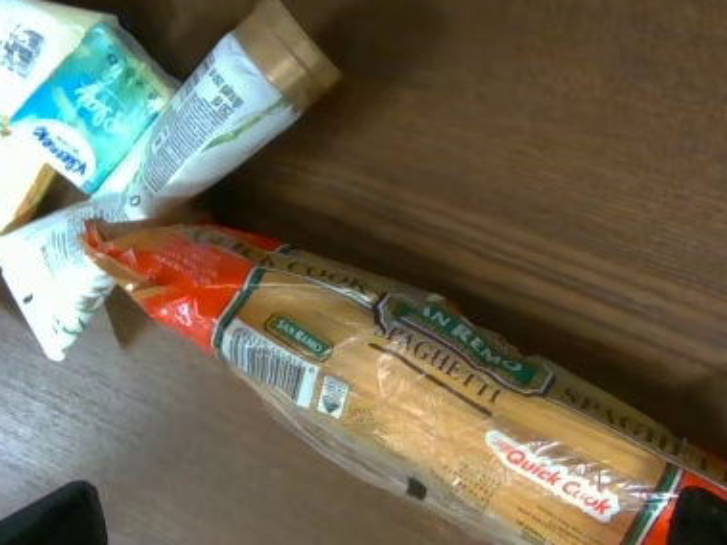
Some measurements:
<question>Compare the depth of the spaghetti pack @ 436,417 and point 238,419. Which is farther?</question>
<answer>Farther: point 238,419</answer>
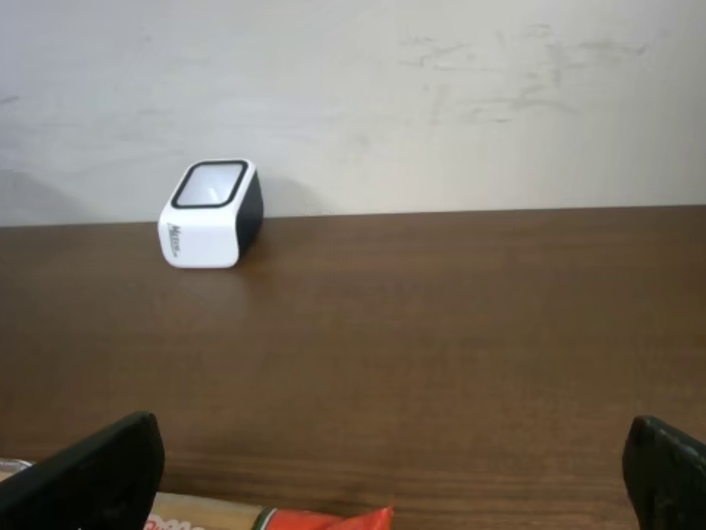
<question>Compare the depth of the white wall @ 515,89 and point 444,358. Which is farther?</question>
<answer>Farther: the white wall @ 515,89</answer>
